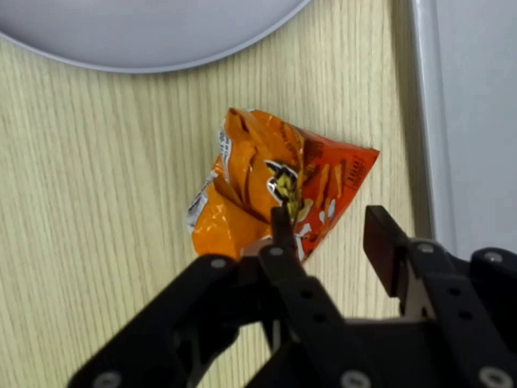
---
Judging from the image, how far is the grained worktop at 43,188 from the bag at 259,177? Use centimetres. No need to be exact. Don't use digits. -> fourteen centimetres
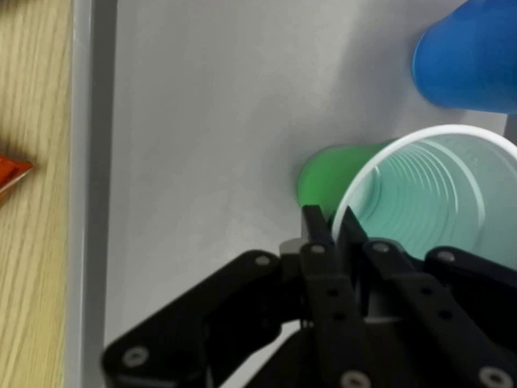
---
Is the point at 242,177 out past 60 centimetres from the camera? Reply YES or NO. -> NO
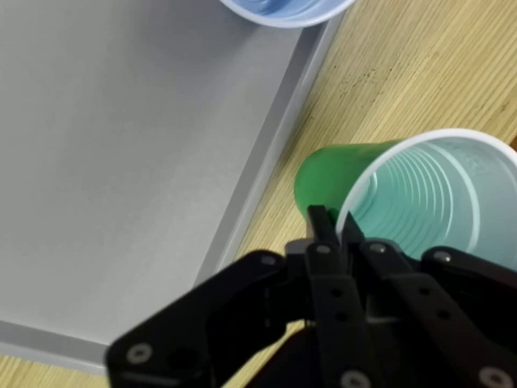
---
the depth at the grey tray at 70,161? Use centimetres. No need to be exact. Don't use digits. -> thirty centimetres
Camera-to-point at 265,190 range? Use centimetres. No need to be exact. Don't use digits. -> thirty-two centimetres
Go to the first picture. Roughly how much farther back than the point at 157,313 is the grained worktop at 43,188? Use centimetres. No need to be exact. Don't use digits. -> thirteen centimetres
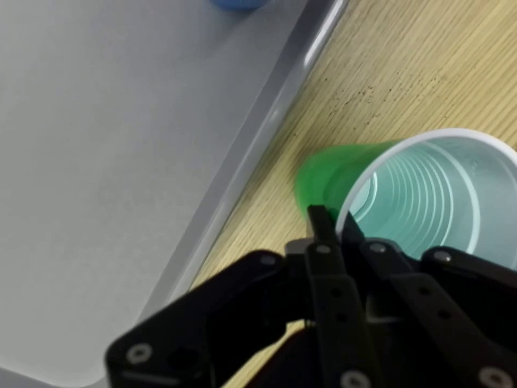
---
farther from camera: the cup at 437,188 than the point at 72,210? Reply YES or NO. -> NO
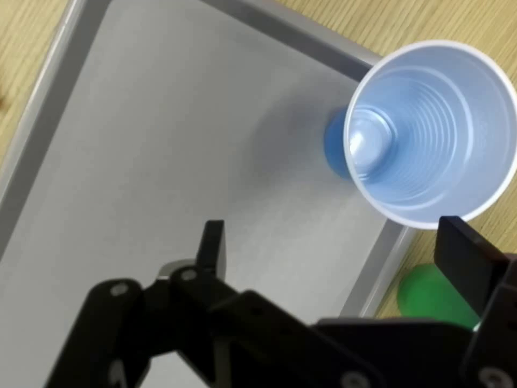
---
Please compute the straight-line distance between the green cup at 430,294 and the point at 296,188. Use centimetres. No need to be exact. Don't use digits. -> thirteen centimetres
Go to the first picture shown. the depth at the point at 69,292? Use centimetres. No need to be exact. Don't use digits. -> twenty-five centimetres
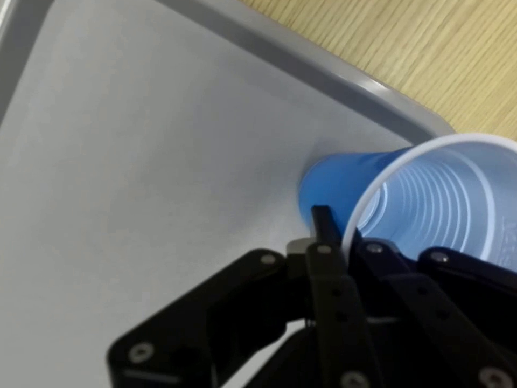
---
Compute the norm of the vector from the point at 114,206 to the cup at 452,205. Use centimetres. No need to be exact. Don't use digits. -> twenty centimetres
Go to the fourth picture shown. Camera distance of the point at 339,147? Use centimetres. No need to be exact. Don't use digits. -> twenty-five centimetres
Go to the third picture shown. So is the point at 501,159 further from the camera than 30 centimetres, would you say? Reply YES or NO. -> NO
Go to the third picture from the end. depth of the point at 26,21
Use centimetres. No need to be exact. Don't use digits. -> twenty-four centimetres
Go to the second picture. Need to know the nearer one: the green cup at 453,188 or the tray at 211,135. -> the green cup
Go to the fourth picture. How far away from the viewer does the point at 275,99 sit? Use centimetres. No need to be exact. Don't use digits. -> twenty-five centimetres
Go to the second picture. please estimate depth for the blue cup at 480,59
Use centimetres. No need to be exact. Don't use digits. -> nineteen centimetres
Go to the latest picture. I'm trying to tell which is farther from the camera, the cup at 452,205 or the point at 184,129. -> the point at 184,129
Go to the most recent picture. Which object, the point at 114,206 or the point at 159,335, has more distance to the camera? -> the point at 114,206
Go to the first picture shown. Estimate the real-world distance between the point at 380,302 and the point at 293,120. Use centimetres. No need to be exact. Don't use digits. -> thirteen centimetres
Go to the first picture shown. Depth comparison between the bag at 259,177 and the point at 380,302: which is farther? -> the point at 380,302
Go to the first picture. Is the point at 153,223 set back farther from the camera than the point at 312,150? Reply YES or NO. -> YES
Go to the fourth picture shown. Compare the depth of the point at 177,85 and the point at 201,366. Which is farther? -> the point at 177,85
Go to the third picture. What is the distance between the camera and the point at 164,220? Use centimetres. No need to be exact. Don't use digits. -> thirty-three centimetres
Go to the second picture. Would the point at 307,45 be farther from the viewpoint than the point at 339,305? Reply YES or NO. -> YES
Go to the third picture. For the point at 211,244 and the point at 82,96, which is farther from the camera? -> the point at 211,244
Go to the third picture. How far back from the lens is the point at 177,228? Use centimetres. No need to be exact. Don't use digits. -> thirty-three centimetres
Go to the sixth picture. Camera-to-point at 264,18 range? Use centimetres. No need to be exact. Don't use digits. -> twenty-two centimetres
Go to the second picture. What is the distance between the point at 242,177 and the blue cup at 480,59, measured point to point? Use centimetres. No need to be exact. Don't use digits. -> fifteen centimetres
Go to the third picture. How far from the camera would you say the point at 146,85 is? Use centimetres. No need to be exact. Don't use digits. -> twenty-nine centimetres
